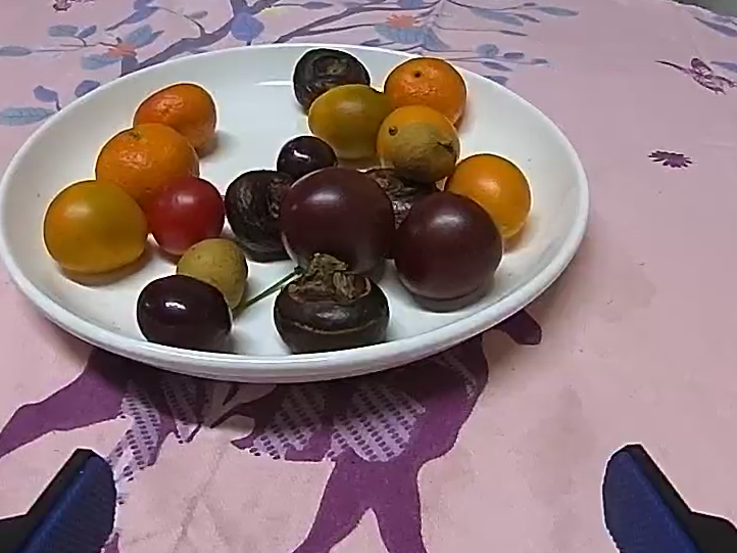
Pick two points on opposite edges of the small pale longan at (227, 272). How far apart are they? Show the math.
True size ≈ 2.4 cm
Endpoints: (191, 247), (247, 286)
Apparent size = √((247 − 191)² + (286 − 247)²) = 68 px
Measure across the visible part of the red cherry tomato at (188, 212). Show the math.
True size ≈ 3.1 cm
Endpoints: (151, 234), (221, 195)
Apparent size = √((221 − 151)² + (234 − 195)²) = 80 px
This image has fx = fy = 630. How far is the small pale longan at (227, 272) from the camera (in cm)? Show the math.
Depth = focal length × true size ÷ apparent size = 630 × 2.4 ÷ 68 = 22.2 cm
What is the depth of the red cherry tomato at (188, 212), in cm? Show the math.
Depth = focal length × true size ÷ apparent size = 630 × 3.1 ÷ 80 = 24.4 cm
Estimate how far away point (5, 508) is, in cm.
16.3
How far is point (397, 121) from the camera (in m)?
0.271
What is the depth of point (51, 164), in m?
0.272
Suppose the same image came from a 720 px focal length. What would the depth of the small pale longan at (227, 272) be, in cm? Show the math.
Depth = focal length × true size ÷ apparent size = 720 × 2.4 ÷ 68 = 25.4 cm
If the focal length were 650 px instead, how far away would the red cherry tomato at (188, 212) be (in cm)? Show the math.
Depth = focal length × true size ÷ apparent size = 650 × 3.1 ÷ 80 = 25.2 cm
